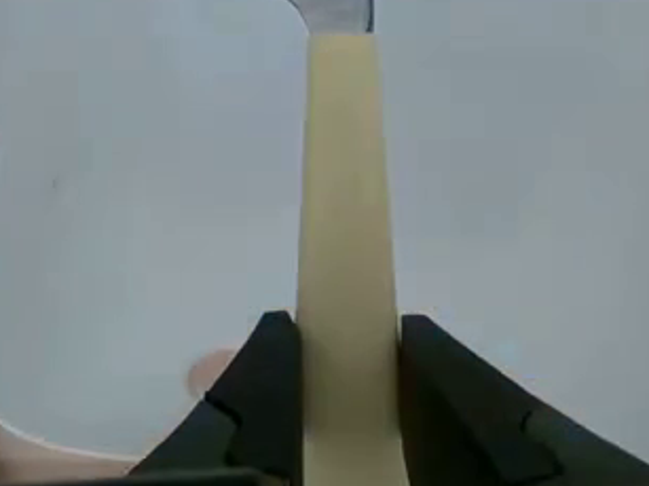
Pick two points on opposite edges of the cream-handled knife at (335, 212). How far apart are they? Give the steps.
Physical span ≈ 1.3 cm
Edge pixels: (300, 215), (386, 210)
Span in the image = sqrt((386 - 300)^2 + (215 - 210)^2) = 86 px
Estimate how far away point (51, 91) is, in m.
0.177
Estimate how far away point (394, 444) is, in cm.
9.0
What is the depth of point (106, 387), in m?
0.234
